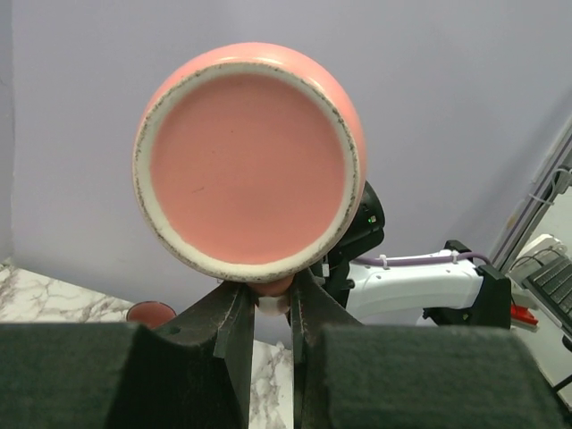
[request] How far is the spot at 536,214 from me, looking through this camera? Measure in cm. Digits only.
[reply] 68.3
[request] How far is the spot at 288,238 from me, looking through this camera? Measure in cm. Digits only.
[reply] 9.6
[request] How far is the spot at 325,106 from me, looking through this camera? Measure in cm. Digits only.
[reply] 8.6
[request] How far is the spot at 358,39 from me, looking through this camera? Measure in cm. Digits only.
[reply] 60.1
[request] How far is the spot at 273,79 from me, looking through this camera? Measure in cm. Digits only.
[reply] 8.4
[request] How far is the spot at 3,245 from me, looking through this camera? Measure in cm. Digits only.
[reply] 77.9
